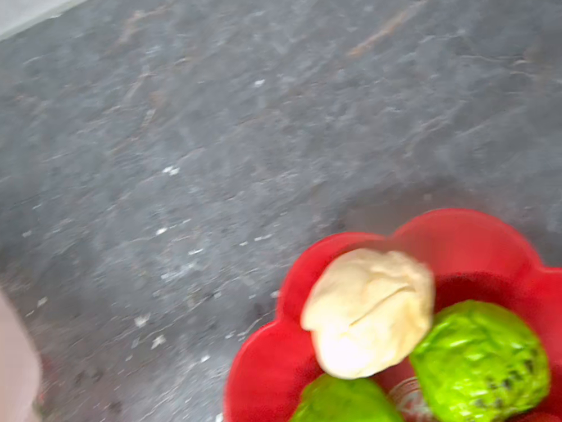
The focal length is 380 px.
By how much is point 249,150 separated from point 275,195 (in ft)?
0.153

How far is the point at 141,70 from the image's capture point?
0.402m

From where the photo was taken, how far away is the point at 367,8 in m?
0.341

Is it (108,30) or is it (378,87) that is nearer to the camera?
(378,87)

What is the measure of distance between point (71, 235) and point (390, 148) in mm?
306

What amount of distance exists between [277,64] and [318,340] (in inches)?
9.38

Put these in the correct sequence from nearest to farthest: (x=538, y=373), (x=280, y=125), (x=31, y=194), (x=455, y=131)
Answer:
(x=538, y=373)
(x=455, y=131)
(x=280, y=125)
(x=31, y=194)

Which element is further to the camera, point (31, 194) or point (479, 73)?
point (31, 194)

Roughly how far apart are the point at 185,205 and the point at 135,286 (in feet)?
0.265

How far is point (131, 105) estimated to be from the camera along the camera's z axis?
0.396 meters

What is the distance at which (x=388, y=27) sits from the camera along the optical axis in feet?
1.082

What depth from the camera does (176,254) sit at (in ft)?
1.108

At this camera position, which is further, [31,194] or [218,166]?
[31,194]

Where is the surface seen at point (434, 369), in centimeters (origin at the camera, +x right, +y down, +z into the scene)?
(8.4, 8.2, 19.4)

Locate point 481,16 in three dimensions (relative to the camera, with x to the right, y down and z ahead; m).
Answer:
(0.160, -0.143, 0.307)

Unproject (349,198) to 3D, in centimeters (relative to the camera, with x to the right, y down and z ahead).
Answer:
(5.5, -0.8, 30.2)

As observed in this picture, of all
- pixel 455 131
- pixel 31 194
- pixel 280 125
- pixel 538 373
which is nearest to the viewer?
pixel 538 373

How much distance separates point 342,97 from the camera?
0.326m

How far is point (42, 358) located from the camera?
35.4cm

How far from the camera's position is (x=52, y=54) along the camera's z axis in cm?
44.8

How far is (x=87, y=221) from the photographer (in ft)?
1.235

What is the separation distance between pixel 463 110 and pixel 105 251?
33.0 cm

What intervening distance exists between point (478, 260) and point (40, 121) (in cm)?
44.1
